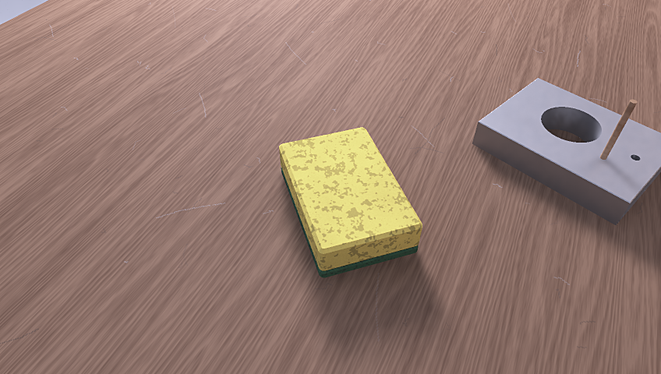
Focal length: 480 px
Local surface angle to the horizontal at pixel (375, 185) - 0 deg
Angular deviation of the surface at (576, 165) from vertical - 90 deg
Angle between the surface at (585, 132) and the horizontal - 90 deg
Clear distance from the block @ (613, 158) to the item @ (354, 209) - 81 mm
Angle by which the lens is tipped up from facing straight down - 44 deg
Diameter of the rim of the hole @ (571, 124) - 41 mm
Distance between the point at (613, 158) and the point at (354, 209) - 180 mm
